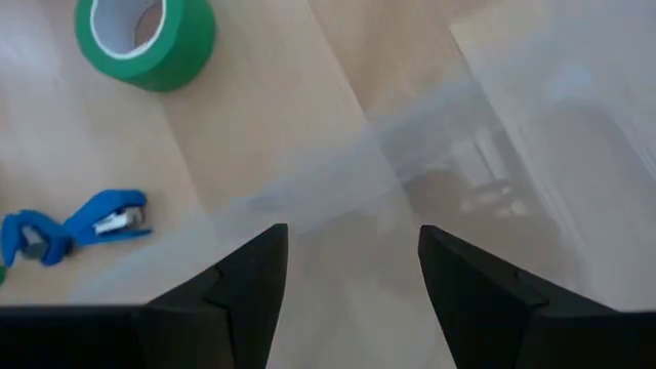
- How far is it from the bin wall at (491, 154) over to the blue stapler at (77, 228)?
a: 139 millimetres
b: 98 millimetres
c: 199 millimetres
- c
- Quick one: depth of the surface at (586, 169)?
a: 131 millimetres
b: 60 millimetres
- a
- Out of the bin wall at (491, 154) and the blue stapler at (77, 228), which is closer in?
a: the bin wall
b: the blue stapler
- a
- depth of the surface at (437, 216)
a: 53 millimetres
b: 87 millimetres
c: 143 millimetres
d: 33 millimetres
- c
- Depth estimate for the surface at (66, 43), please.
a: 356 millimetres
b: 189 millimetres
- b
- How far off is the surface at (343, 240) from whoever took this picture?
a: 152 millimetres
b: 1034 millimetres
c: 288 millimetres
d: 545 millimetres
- a
